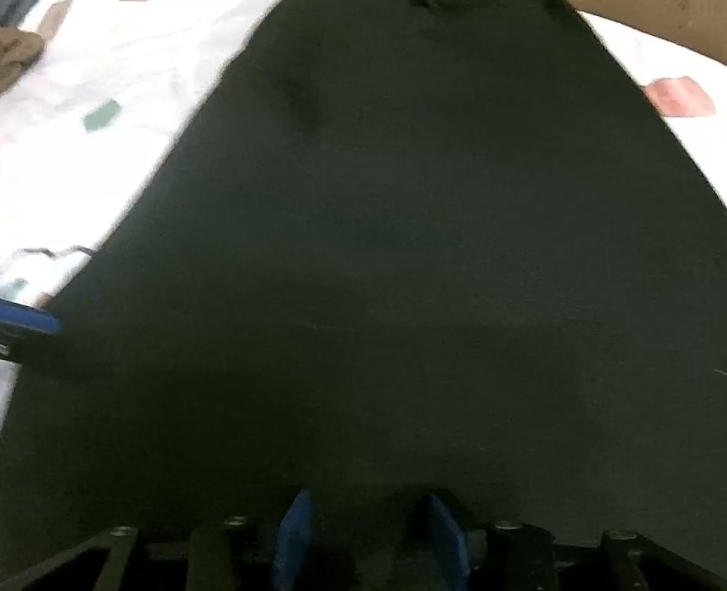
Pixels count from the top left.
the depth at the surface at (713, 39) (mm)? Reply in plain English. The depth is 358 mm.
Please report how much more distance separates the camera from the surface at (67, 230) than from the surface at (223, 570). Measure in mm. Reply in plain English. Something like 273 mm.
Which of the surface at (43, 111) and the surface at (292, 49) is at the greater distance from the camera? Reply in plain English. Looks like the surface at (43, 111).
